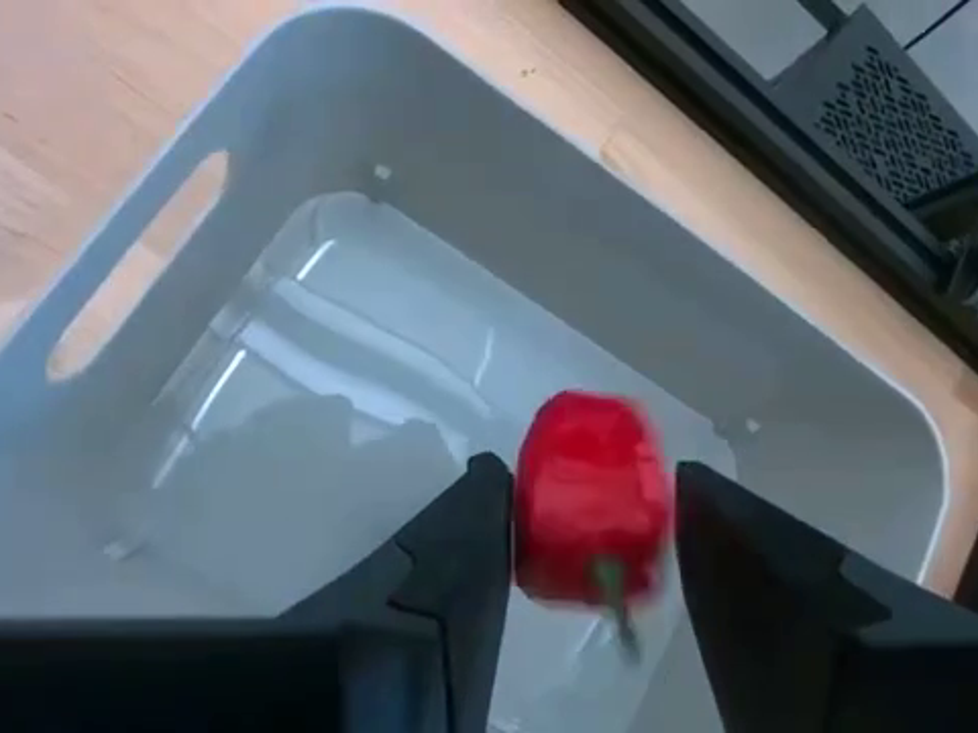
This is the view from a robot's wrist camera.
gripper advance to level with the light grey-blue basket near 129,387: 5.6 centimeters
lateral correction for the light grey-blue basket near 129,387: left: 11.3 centimeters
